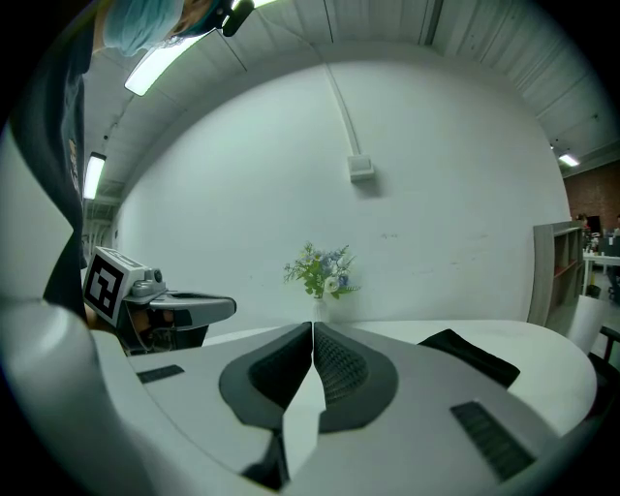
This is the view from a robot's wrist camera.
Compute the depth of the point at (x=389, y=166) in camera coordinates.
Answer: 50cm
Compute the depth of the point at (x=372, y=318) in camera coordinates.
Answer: 52cm
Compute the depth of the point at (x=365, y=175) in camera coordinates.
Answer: 49cm
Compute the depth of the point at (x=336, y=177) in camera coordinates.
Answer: 54cm
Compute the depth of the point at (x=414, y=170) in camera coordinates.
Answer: 47cm
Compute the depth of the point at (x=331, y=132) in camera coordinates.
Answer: 54cm
